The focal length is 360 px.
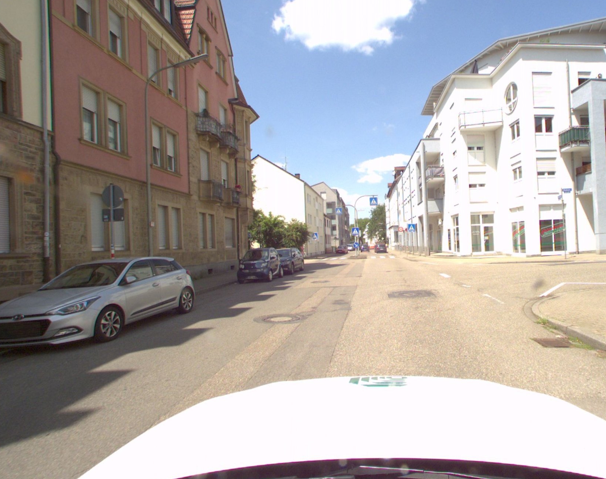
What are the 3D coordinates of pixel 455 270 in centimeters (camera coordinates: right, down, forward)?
(705, 141, 1540)

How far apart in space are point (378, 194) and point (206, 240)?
2097 centimetres

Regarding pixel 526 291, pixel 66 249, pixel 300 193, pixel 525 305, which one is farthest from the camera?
pixel 300 193

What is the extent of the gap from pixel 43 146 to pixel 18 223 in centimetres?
220

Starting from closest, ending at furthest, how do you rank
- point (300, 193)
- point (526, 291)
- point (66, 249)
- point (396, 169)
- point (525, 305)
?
point (525, 305)
point (526, 291)
point (66, 249)
point (300, 193)
point (396, 169)

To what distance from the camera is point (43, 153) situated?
1116cm

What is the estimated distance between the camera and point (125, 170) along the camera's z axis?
569 inches

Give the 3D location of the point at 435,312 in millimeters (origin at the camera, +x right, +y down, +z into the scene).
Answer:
(2764, 1503, 7026)

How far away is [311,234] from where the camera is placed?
44.5m

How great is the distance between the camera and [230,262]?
22961 mm

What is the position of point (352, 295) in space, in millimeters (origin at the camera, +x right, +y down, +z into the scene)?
(1488, 1613, 10247)

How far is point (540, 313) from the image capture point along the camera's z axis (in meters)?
5.96

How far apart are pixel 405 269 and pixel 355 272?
103 inches

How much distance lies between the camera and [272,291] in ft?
42.1

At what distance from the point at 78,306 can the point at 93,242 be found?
6.92m

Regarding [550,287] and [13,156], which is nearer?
[550,287]

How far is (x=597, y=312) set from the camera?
5.54m

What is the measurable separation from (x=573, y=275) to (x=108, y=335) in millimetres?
13107

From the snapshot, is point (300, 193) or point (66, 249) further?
point (300, 193)

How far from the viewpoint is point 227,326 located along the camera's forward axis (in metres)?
7.45

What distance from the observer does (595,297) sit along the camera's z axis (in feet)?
22.9

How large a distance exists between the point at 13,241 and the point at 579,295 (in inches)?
551

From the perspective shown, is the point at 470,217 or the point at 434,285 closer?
the point at 434,285
